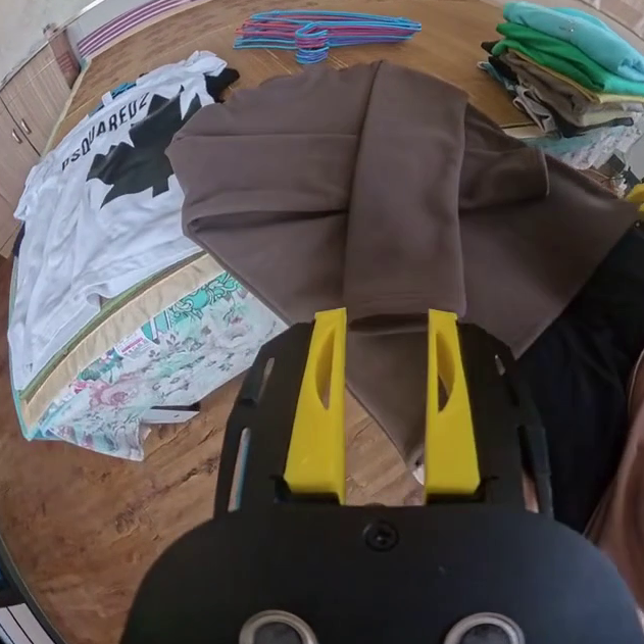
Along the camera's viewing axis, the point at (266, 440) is 76 mm out.
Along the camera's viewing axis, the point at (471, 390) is 76 mm out.
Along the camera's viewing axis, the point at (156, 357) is 406 mm out.
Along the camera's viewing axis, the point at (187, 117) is 443 mm out.
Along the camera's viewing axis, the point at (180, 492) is 799 mm out.
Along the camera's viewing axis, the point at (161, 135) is 443 mm out.
